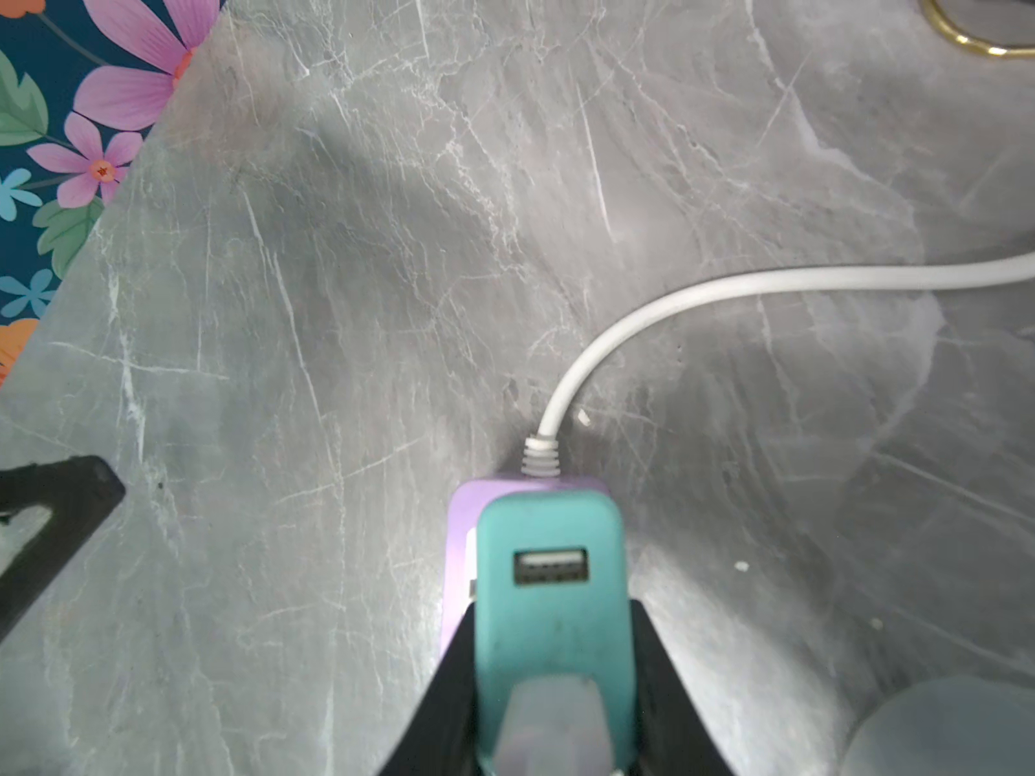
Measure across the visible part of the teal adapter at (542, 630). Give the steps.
True size: about 2.6 cm
Endpoints: (475, 632), (631, 629)
Apparent size = sqrt((631 - 475)^2 + (632 - 629)^2) = 156 px
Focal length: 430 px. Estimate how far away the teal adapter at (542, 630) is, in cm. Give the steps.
Distance = focal length * true size / apparent size = 430 * 2.6 / 156 = 7.2 cm
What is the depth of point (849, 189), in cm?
14.9
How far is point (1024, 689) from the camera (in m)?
0.120
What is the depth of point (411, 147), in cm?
20.1
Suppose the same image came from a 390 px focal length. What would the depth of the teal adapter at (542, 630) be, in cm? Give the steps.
Distance = focal length * true size / apparent size = 390 * 2.6 / 156 = 6.5 cm
